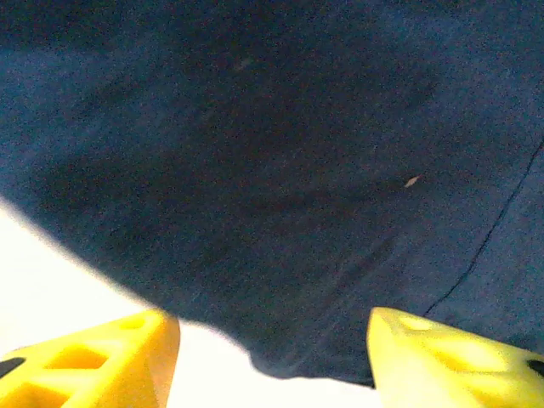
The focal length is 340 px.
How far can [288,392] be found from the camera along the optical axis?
0.172m

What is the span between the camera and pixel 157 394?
78 mm

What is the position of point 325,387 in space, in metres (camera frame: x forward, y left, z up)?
(0.177, -0.029, -0.098)

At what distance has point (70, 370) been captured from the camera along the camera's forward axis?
2.37 inches

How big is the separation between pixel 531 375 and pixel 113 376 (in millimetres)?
75

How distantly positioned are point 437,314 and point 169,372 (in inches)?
4.00

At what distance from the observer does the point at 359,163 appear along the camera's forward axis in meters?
0.080

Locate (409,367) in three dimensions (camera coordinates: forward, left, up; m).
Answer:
(0.068, -0.028, -0.033)

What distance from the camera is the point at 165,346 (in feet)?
0.271

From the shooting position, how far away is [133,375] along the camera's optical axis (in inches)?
2.59

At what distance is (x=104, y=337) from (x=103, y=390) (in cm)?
1.9

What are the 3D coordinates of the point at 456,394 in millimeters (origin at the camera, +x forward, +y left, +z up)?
(54, -30, -31)

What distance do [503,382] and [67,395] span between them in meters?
0.077

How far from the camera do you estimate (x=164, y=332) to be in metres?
0.083

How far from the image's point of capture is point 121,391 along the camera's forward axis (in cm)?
6.1

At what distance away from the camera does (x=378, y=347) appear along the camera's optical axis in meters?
0.086
